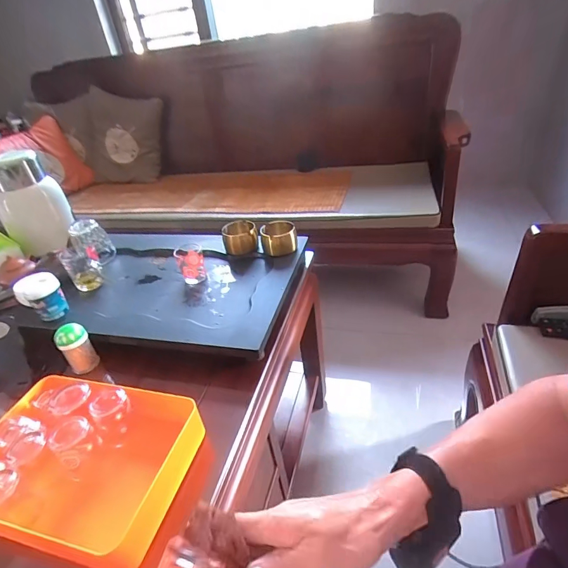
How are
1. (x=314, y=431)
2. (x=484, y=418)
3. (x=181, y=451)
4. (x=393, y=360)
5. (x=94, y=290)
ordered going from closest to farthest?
1. (x=484, y=418)
2. (x=181, y=451)
3. (x=94, y=290)
4. (x=314, y=431)
5. (x=393, y=360)

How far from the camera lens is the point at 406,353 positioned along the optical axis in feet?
4.674

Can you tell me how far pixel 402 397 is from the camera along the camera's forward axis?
3.748 ft

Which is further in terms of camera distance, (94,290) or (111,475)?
(94,290)

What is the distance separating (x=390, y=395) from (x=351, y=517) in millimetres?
911

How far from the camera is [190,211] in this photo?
1.490m

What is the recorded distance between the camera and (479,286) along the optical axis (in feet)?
4.641

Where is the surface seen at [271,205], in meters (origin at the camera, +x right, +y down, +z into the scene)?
(-0.047, -0.302, 1.440)

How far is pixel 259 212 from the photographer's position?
56.12 inches

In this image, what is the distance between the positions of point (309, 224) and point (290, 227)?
57.5 cm

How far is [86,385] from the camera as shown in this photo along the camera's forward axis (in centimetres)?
53.8

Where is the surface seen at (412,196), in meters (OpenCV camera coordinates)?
(0.473, -0.321, 1.389)

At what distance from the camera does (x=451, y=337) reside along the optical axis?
141.1cm

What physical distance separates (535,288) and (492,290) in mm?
715

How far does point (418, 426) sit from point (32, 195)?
1.171m

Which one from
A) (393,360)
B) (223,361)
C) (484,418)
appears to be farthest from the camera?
(393,360)

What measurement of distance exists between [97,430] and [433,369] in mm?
1229

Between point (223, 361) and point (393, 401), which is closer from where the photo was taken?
point (223, 361)

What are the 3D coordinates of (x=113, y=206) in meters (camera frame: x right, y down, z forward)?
(-0.745, -0.336, 1.642)

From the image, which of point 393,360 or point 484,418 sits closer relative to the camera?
point 484,418

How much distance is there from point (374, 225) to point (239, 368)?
81.9 centimetres

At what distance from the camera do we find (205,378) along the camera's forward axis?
658mm

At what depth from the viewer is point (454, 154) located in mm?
1192
